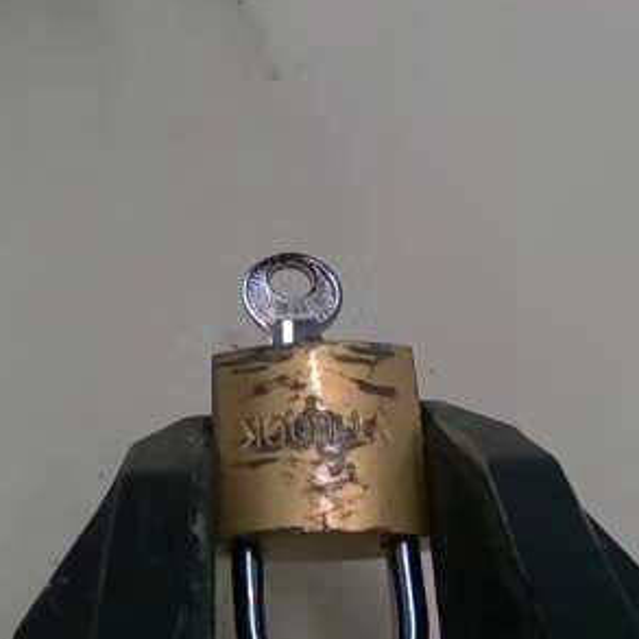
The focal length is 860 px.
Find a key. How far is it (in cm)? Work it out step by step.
Pixel: (291, 297)
Endpoints: (243, 298), (341, 298)
Apparent size = 341 - 243 = 98 px
Real size ~ 1.3 cm
Distance from the camera = focal length * real size / apparent size = 860 * 1.3 / 98 = 11.4 cm
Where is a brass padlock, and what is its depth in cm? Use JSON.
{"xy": [317, 443], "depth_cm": 9.1}
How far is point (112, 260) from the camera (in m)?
0.137
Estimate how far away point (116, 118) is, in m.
0.151
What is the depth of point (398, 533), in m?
0.088
